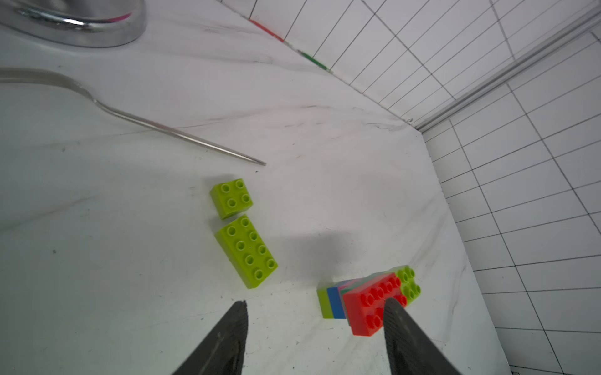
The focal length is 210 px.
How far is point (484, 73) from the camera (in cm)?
61.7
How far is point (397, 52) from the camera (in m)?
0.521
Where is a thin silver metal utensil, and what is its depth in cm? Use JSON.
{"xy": [69, 82], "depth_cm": 18.7}
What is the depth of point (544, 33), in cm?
52.7
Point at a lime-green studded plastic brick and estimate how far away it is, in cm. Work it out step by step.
Position in the image: (238, 238)
Edge pixels: (229, 224), (264, 279)
Span in the image = sqrt((264 - 229)^2 + (279 - 224)^2) = 65 px
Physical span ≈ 6.3 cm
Depth = focal length * physical span / span in the image = 210 * 6.3 / 65 = 20.4 cm
